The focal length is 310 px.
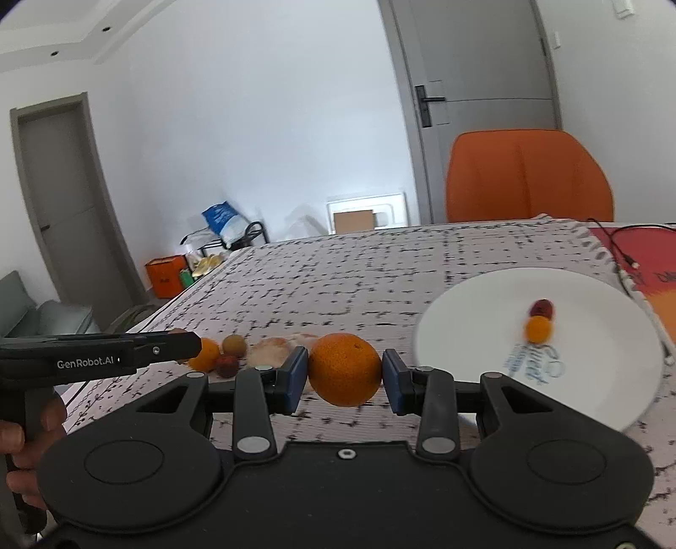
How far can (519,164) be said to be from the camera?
2.273ft

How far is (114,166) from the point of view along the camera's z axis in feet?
6.786

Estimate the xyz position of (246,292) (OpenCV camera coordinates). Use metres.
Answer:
(-0.149, 0.020, 0.451)

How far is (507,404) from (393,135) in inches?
67.65

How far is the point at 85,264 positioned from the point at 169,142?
1212 millimetres

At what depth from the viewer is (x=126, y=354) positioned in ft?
0.450

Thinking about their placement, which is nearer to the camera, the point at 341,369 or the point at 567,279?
the point at 341,369

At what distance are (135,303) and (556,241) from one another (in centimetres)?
304.6

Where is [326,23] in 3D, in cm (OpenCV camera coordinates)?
(-11.4, -142.1, 132.3)

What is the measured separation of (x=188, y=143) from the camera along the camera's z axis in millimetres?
1858

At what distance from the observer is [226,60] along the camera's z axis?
152.9 centimetres

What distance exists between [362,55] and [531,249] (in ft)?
5.058

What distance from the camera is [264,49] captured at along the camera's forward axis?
4.798 feet

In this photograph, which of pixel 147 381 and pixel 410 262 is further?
pixel 410 262

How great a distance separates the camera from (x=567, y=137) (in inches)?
24.92

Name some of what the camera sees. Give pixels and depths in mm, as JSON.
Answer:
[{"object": "white plate", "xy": [592, 372], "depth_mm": 182}, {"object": "orange", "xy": [344, 368], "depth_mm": 122}]

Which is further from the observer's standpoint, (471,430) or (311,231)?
(311,231)

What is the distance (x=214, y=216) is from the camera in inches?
73.07
